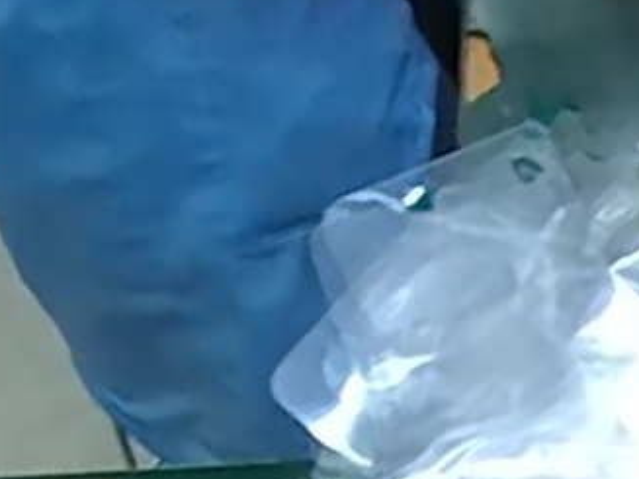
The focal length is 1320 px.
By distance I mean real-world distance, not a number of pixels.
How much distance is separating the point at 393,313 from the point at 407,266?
0.016 metres

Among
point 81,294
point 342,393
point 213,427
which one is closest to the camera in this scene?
point 342,393

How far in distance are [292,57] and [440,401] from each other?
33.2 cm

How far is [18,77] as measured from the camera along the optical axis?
734mm

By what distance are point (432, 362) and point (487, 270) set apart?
3.8 centimetres

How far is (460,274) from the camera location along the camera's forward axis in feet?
1.264

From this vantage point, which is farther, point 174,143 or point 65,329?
point 65,329

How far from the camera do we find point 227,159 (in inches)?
28.08

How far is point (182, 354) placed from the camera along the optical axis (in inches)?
31.40

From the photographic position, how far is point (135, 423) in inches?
38.07

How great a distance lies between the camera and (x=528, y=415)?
364 mm

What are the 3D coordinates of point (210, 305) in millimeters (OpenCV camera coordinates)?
(-62, 38, 771)

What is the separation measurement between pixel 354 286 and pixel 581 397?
2.84 inches

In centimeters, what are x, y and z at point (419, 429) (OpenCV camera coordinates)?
(2.7, 5.1, 35.7)

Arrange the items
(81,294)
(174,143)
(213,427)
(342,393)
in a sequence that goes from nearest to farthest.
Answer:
(342,393), (174,143), (81,294), (213,427)

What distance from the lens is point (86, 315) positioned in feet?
2.716

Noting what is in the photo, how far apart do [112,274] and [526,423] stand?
0.463 metres

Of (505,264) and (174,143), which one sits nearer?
(505,264)

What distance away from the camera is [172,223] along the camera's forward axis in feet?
2.462

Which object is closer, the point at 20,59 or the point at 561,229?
the point at 561,229

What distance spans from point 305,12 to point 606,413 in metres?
0.361

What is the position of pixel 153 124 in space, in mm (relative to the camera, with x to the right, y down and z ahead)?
(-86, -60, 719)

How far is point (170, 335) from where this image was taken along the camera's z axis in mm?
793
